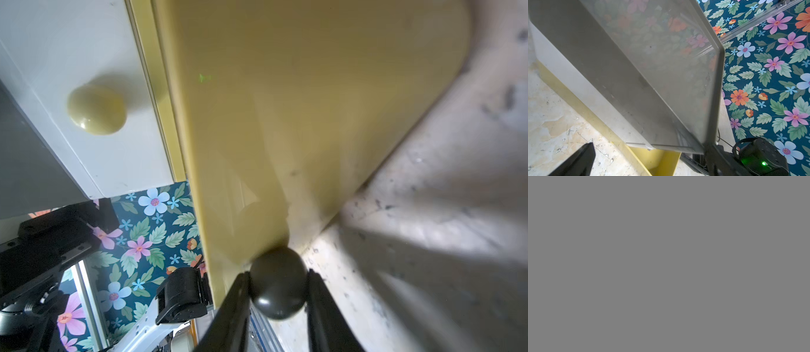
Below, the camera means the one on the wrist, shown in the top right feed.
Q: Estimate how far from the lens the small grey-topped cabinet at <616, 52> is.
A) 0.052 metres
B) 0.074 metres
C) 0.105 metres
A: B) 0.074 metres
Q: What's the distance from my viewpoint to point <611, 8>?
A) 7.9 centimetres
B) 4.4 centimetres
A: A) 7.9 centimetres
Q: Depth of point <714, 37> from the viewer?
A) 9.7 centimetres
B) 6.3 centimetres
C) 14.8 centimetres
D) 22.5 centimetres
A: D) 22.5 centimetres
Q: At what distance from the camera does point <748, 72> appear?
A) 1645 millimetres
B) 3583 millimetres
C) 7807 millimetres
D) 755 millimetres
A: D) 755 millimetres
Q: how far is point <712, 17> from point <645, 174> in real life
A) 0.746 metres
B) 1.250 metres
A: A) 0.746 metres
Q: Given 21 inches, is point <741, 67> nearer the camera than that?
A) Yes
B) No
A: B) No
